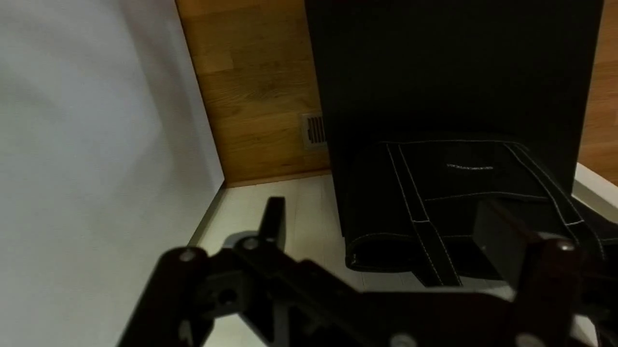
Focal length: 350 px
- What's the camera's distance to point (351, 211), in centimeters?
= 58.7
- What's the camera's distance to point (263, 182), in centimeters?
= 128.6
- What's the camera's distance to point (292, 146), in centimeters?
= 123.7
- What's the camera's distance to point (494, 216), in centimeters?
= 14.3
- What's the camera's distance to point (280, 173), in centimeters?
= 128.4
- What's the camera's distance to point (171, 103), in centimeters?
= 92.0
